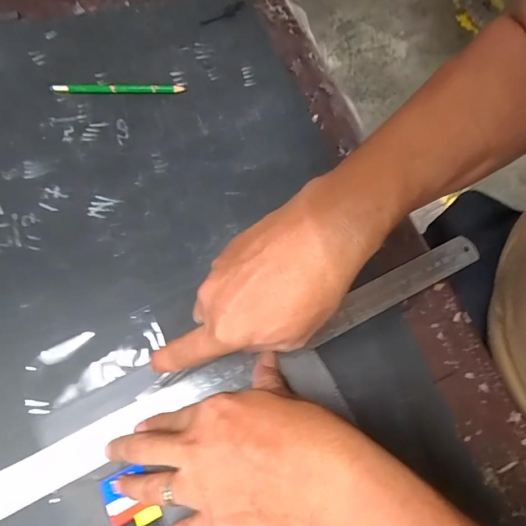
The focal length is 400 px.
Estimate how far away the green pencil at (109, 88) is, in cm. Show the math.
Edge pixels: (50, 88), (186, 89)
Real span across the line of sight ≈ 14.4 cm
Span in the image = √((186 - 50)² + (89 - 88)²) = 136 px
Depth = focal length × real span / span in the image = 400 × 14.4 / 136 = 42.4 cm
